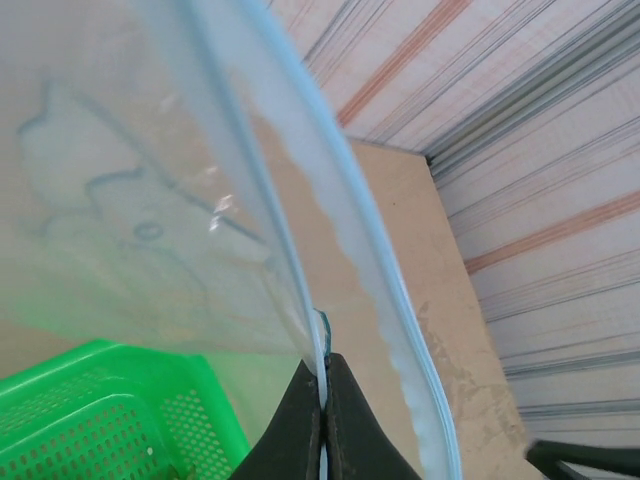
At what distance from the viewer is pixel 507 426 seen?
2.140ft

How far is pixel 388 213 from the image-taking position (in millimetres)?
696

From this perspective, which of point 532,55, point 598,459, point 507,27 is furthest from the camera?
point 532,55

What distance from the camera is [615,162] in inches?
24.78

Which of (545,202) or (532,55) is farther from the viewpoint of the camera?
(545,202)

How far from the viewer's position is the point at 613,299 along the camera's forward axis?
0.630m

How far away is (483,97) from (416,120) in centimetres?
13.0

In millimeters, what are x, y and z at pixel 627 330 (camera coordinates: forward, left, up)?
(616, -498, -149)

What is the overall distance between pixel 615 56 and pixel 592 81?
44 millimetres

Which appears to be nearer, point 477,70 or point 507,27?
point 507,27

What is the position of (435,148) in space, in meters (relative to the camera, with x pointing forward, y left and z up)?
(0.860, -0.264, 0.197)

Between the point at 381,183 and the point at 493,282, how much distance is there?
314 millimetres

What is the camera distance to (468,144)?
0.825m

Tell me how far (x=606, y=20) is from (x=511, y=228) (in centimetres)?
36.6

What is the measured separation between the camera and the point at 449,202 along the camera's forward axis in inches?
34.18

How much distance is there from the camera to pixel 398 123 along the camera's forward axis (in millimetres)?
750

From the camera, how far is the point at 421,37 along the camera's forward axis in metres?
0.557

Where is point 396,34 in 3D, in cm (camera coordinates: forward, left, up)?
(54.3, -11.3, 28.4)

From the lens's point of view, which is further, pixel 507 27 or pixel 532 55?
pixel 532 55

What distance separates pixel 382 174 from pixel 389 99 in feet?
0.442

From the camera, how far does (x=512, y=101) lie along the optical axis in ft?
2.426

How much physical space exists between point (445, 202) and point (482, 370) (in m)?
0.370

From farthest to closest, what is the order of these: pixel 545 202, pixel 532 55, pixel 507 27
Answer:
pixel 545 202
pixel 532 55
pixel 507 27
